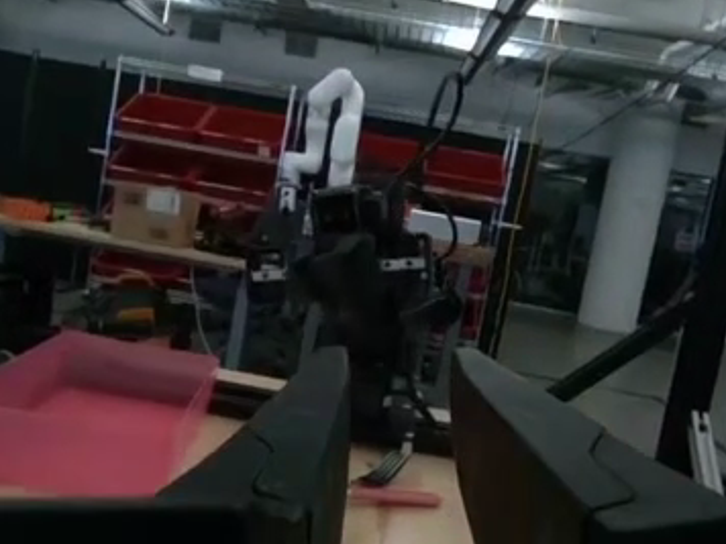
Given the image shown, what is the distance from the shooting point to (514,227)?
380.6 centimetres

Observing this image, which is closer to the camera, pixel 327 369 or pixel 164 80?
pixel 327 369

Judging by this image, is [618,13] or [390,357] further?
[618,13]

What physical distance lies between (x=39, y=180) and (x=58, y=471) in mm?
3783

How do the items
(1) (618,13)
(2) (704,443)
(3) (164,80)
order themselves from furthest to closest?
(3) (164,80) → (1) (618,13) → (2) (704,443)

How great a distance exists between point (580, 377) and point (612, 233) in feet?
14.381

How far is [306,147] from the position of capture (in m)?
2.526

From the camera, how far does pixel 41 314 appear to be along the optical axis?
2.913 m

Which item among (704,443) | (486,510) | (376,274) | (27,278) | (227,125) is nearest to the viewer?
(486,510)

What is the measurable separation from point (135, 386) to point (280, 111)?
3.298 m

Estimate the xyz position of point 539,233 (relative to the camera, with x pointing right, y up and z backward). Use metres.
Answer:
(1.288, 0.283, -4.846)

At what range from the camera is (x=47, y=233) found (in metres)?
2.806

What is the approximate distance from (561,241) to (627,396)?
1287 millimetres

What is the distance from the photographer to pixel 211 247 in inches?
112.68

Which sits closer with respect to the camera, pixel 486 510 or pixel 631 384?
pixel 486 510

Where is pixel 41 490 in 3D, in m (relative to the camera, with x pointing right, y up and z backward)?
(-0.261, -0.177, -0.530)

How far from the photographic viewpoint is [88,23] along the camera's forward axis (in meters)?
4.602

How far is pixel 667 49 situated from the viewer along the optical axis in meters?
4.619

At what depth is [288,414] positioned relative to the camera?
0.257 feet

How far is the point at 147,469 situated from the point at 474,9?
13.504ft

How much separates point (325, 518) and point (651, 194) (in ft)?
17.210

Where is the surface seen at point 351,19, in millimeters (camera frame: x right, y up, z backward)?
(-82, 1809, -4714)

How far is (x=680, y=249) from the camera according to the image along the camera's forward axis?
4.824 meters
